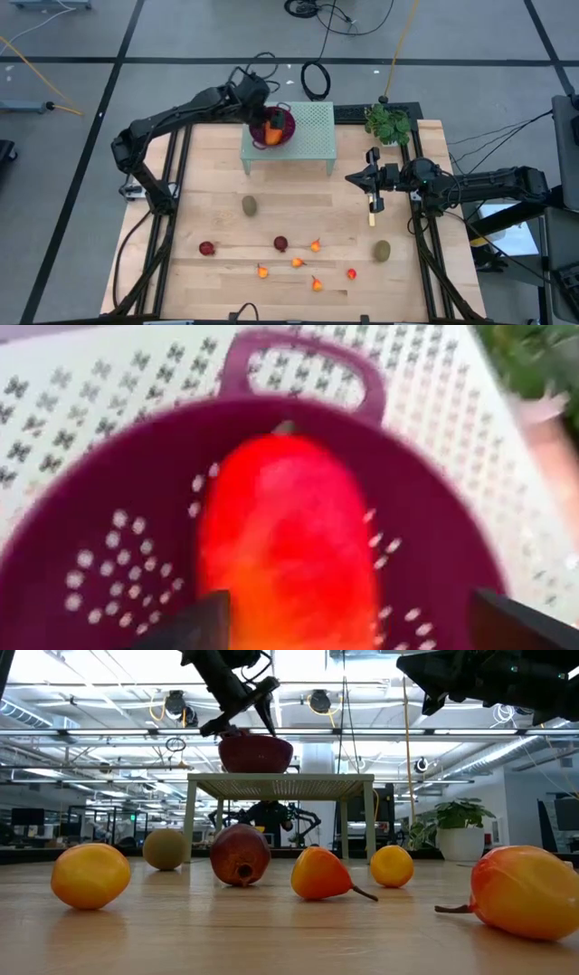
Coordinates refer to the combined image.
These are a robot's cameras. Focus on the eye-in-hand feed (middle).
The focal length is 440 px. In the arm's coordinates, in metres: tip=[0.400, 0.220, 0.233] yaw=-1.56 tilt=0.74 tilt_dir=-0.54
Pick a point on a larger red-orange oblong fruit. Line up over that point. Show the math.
Larger red-orange oblong fruit: at (287, 584)
Going straight down, the gripper lands at: (322, 607)
Gap right in the image ≈ -0.011 m
Gap up in the image ≈ 0.005 m
Image right, in the arm's axes = (cos(yaw), sin(yaw)) = (cos(-1.56), sin(-1.56)) = (0.011, -1.000)
Image up, in the arm's axes = (-sin(yaw), cos(yaw)) = (1.000, 0.011)
Move = gap right * image right + gap up * image up = -0.011 * (0.011, -1.000) + 0.005 * (1.000, 0.011) = (0.005, 0.011) m
New position = tip + move = (0.400, 0.220) + (0.005, 0.011) = (0.405, 0.231) m
Length of the move = sqrt(0.005^2 + 0.011^2) = 0.012 m
Lined up before the move (within 0.02 m)? 0.012 < 0.02, so yes
